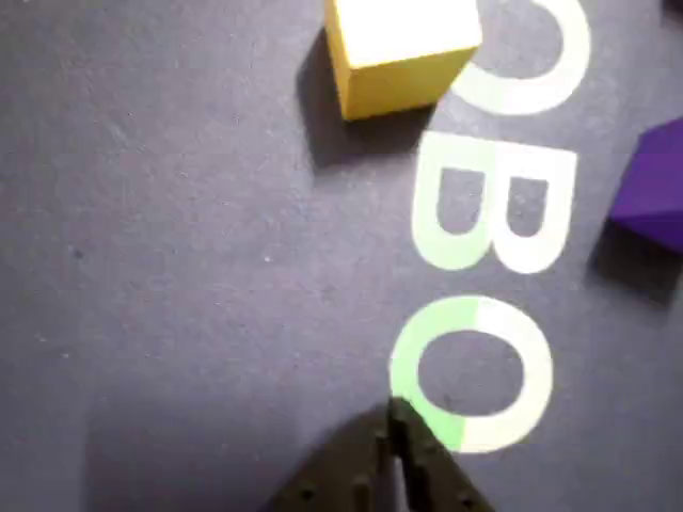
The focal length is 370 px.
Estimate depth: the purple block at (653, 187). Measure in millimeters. 99mm
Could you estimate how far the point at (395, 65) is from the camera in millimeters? 82mm
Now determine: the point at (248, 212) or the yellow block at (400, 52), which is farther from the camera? the point at (248, 212)
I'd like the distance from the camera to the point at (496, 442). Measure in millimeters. 111mm
